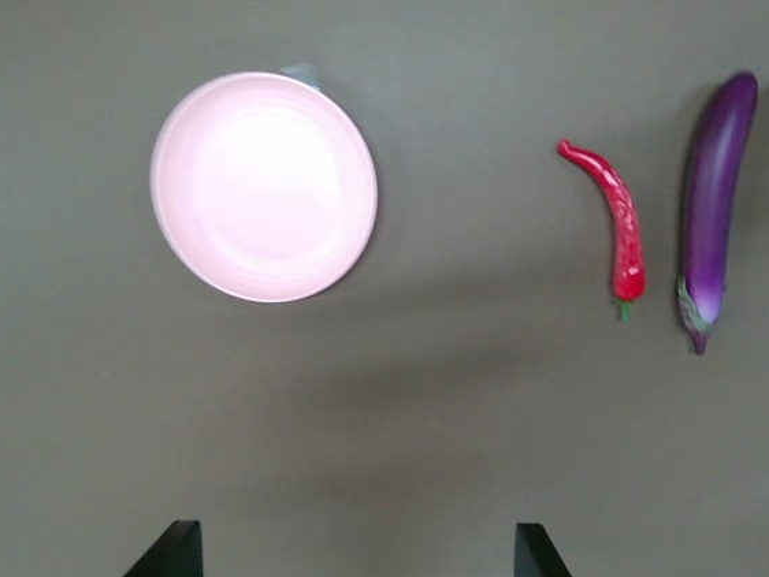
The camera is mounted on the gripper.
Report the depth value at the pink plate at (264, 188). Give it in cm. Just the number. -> 48.2
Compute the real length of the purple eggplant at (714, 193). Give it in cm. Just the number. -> 22.6
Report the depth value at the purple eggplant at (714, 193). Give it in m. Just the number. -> 0.458
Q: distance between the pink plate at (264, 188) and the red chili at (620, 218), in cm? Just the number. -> 32.5
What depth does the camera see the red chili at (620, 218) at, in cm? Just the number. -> 48.0
